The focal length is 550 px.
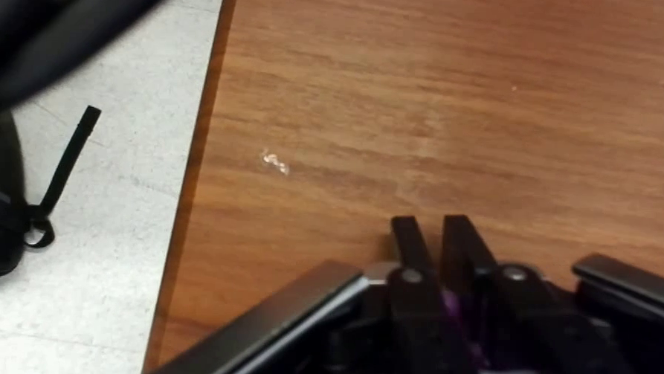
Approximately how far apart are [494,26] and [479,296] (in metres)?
0.11

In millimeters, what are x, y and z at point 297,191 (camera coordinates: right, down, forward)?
(-11, 1, 176)

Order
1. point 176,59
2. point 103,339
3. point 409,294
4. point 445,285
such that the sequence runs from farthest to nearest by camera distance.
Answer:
1. point 176,59
2. point 103,339
3. point 445,285
4. point 409,294

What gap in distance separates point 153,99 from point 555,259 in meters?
0.83

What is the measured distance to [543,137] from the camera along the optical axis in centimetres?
18.2

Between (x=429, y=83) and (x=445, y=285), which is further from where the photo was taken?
(x=429, y=83)

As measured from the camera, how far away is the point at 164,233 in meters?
0.85

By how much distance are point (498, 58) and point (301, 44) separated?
6.8 centimetres

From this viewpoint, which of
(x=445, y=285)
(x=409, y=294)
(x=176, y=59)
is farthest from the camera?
(x=176, y=59)

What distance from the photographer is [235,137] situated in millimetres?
179

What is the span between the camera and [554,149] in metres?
0.18

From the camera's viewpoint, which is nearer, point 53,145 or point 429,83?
point 429,83

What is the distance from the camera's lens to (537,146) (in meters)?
0.18

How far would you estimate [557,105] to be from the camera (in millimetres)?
185

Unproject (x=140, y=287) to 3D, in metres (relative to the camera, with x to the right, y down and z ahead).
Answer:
(-0.289, 0.152, 0.829)

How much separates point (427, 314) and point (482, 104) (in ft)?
0.33

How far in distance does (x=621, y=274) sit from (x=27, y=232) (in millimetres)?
894

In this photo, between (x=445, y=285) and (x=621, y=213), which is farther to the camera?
(x=621, y=213)

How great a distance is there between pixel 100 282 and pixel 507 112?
78.4 centimetres

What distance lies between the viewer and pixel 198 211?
17.4cm

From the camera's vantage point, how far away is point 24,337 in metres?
0.81

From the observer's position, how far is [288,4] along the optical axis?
19.0 cm

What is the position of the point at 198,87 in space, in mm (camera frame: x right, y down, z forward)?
(-221, -165, 911)
